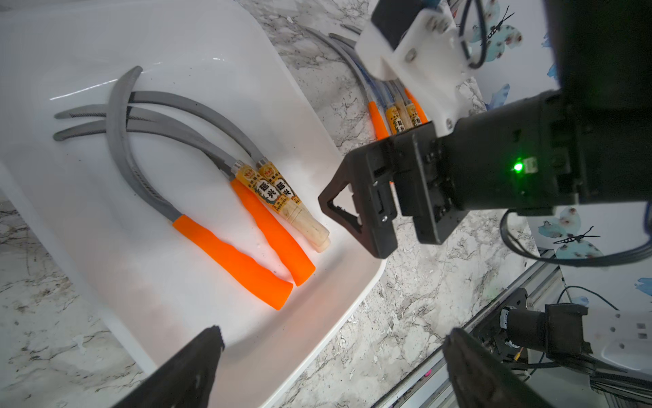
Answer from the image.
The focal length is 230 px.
How far to the left or right of where the gripper is pointing is the orange handle at (259, 281)? Report lengths in centimetres. 7.8 centimetres to the left
How far to the left or right of where the gripper is pointing is the orange-handled sickle at (377, 119)? Report lengths in centimetres. 9.0 centimetres to the right
What vertical jog, in the tool frame, puts the fingertips in line with the orange-handled sickle at (377, 119)? Report lengths in centimetres. 3.3 centimetres up
